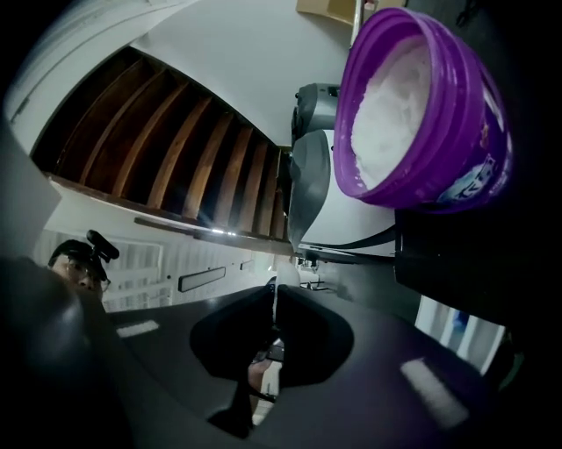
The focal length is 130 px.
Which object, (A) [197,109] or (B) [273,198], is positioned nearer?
(A) [197,109]

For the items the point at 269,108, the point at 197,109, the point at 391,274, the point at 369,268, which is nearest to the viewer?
the point at 197,109

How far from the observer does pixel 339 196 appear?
1.236 ft

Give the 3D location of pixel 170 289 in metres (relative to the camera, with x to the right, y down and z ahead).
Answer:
(-1.291, 0.836, 1.220)

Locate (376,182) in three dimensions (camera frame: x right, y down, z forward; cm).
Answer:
(10.3, -4.0, 11.9)

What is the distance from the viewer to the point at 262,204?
1604 millimetres

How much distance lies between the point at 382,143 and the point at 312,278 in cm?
424.5

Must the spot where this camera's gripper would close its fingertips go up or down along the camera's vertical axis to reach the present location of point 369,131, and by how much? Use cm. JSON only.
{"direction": "up", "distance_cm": 15.8}

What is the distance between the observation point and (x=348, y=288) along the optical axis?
1.861 m

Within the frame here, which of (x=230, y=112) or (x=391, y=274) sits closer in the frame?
(x=391, y=274)

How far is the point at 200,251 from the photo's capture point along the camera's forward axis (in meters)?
2.127

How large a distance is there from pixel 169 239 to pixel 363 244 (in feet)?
5.688

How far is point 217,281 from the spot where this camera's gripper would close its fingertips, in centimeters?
303.7

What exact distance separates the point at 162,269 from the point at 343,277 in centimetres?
265.4

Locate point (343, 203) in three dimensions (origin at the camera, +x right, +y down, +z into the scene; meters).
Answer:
(0.198, -0.050, 0.379)

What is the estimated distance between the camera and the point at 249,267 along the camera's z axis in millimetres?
4344

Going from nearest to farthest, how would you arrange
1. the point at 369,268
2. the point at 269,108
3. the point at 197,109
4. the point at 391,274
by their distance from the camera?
the point at 197,109
the point at 391,274
the point at 269,108
the point at 369,268

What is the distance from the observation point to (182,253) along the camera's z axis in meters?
1.672

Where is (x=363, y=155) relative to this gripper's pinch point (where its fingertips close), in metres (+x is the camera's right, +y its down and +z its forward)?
(0.109, -0.132, 0.029)

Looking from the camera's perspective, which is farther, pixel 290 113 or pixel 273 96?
pixel 290 113

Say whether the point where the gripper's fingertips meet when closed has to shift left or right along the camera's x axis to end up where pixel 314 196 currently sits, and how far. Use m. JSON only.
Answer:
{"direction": "right", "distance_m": 0.119}

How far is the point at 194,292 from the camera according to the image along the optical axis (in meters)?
1.771

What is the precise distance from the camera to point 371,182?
12.5cm

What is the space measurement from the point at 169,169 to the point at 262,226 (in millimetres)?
1082

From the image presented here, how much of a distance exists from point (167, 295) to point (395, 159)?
2012 mm

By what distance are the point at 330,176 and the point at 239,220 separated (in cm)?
112.7

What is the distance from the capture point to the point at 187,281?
142.0 cm
